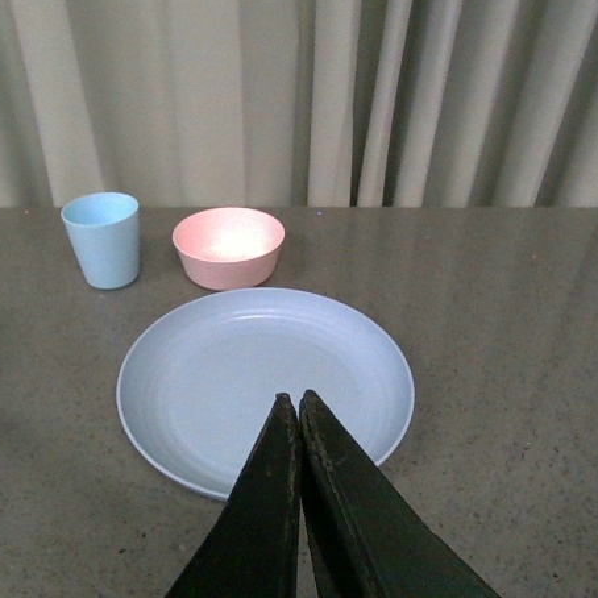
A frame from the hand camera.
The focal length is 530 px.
<question>To place the cup at the bowl near [228, 245], which direction across the image would it travel, left or right?</question>
<answer>right</answer>
<question>Fingers open to 20 cm. Is the cup narrow enough for them? Write 1 for yes and 0 for no.</question>
<answer>1</answer>
